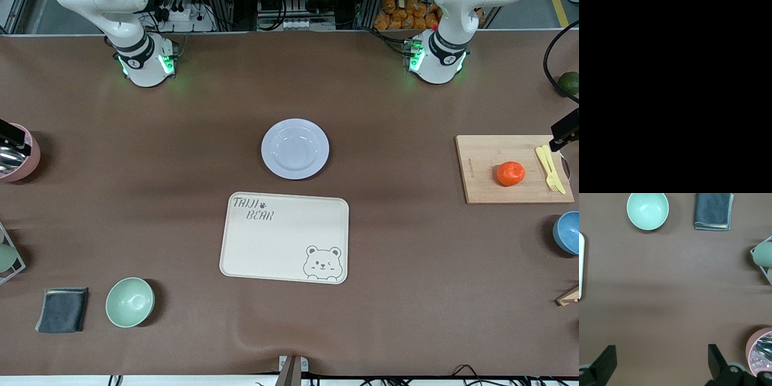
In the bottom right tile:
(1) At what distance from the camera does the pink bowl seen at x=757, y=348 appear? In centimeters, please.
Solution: 55.0 cm
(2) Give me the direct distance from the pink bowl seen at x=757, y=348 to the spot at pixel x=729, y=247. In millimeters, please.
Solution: 370 mm
